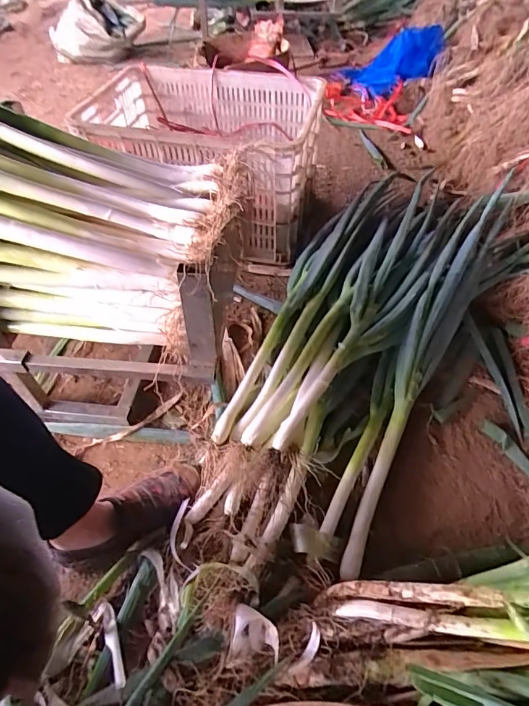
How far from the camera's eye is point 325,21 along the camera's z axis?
166.6cm

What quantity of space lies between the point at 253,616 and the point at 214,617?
5.7 centimetres

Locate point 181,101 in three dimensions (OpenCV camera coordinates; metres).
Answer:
(-0.210, -0.641, 1.084)

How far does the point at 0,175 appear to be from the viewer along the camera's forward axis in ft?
1.64

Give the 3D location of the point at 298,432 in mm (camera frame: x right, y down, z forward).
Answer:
(50, 117, 625)

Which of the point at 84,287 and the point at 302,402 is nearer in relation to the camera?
the point at 84,287

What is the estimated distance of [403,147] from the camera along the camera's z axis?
1.30 meters

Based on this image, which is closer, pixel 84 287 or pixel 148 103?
pixel 84 287

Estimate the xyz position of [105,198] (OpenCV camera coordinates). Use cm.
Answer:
(-19.9, -19.3, 53.3)

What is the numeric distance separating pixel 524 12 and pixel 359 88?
477mm

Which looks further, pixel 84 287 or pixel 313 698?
pixel 84 287

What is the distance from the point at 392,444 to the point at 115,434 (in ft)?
1.58

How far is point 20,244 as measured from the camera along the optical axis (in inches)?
20.55

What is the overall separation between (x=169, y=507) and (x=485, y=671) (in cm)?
43.6

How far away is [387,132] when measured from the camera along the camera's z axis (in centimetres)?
134.1

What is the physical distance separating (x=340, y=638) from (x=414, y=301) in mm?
567

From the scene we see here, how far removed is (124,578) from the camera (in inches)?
24.34

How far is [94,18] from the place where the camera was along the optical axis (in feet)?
5.91

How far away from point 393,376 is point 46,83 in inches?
77.38

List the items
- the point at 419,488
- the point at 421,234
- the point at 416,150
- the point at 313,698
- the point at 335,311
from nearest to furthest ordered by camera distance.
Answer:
the point at 313,698
the point at 419,488
the point at 335,311
the point at 421,234
the point at 416,150

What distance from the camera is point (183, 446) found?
2.399 ft

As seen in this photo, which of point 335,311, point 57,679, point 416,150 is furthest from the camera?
point 416,150

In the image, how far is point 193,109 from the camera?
1.08 metres
